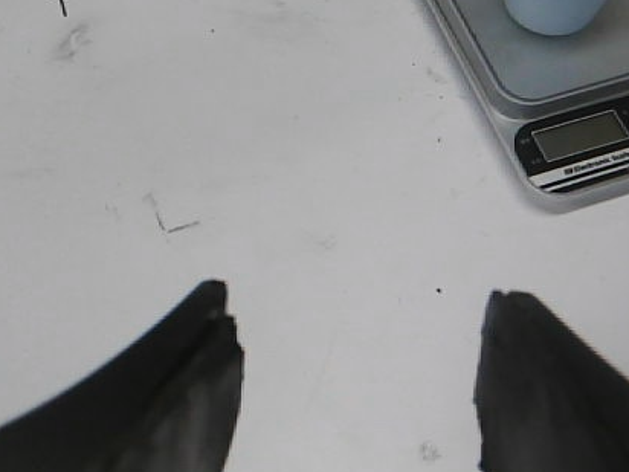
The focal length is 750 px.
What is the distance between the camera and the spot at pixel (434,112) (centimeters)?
around 44.9 centimeters

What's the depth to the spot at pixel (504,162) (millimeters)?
around 432 millimeters

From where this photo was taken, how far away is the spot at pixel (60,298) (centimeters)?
around 40.0 centimeters

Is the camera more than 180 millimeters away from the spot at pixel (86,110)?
yes

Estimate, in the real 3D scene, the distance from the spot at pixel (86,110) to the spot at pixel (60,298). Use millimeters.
around 118 millimeters

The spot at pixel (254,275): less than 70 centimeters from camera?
yes

